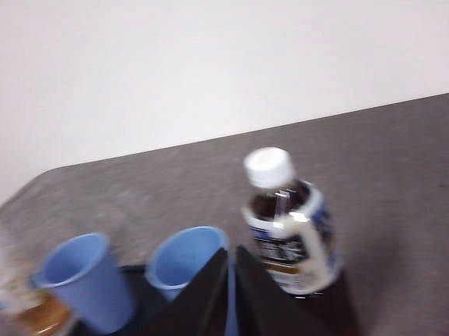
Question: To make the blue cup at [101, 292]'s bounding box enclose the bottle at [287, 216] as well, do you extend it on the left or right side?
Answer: right

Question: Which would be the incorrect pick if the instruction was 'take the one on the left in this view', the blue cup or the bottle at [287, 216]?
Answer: the bottle

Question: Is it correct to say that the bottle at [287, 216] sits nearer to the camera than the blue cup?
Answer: yes

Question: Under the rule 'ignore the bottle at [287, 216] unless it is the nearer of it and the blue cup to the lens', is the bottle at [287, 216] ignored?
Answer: no

